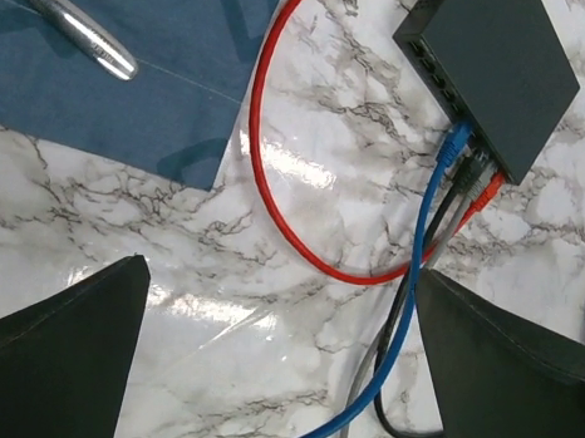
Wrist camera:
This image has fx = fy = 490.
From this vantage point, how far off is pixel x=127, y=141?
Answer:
Depth: 23.4 cm.
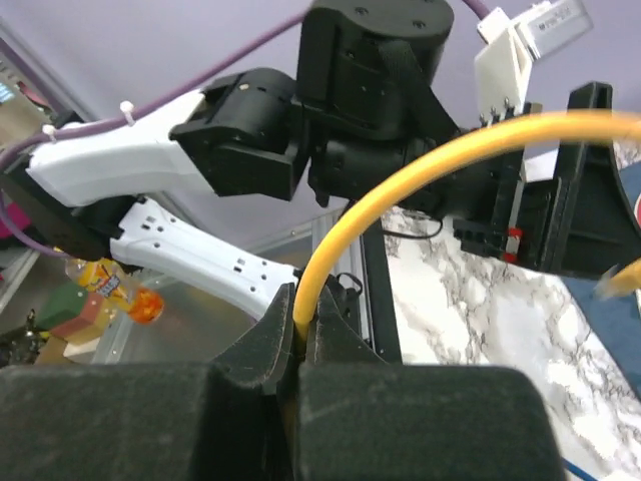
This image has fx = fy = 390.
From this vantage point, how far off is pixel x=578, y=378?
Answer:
Depth: 39.2 cm.
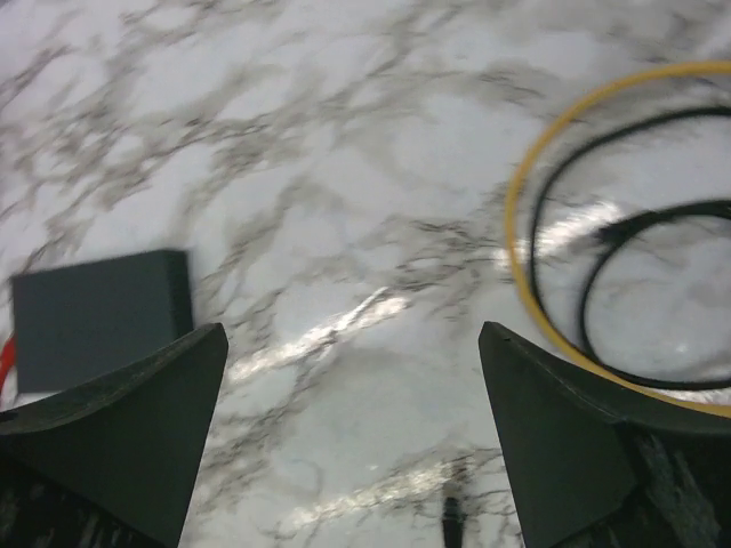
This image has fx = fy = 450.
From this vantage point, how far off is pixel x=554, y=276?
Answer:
Depth: 27.4 cm.
